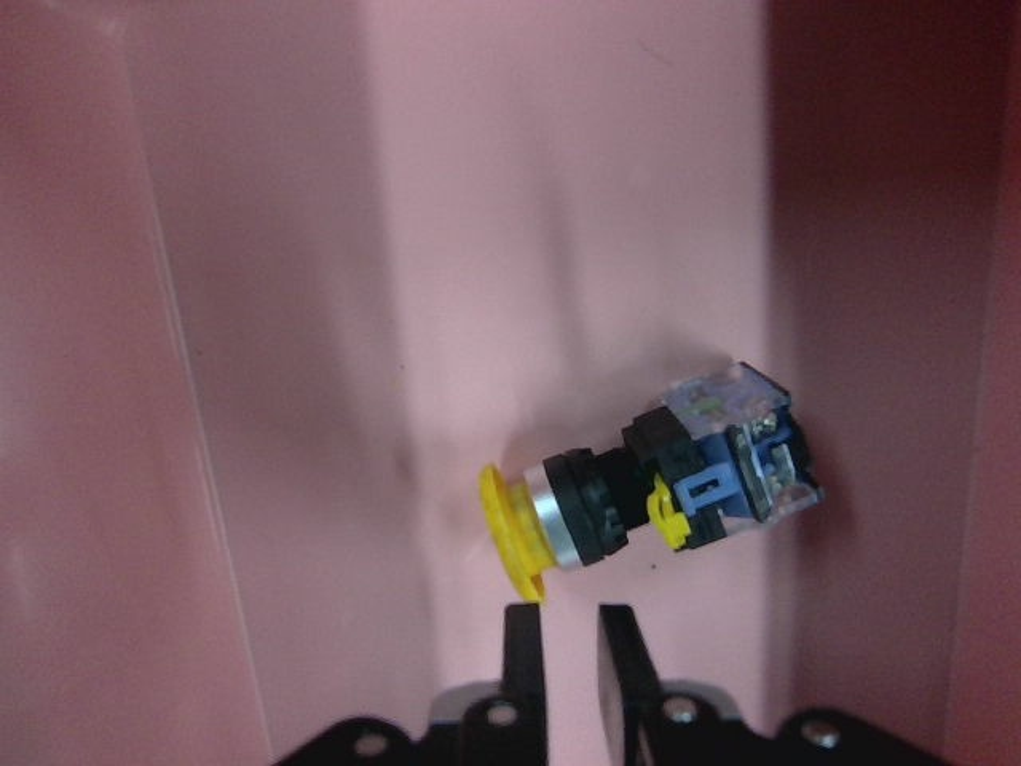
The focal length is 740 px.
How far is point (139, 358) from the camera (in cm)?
18.1
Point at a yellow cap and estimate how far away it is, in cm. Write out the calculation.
Location: (512, 517)
Opposite edges: (492, 465), (543, 599)
Size in pixels = √((543 - 492)² + (599 - 465)²) = 143 px
Physical size ≈ 3.6 cm
Depth = focal length × physical size / size in pixels = 740 × 3.6 / 143 = 18.6 cm
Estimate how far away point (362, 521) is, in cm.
21.3
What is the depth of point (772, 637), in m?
0.227
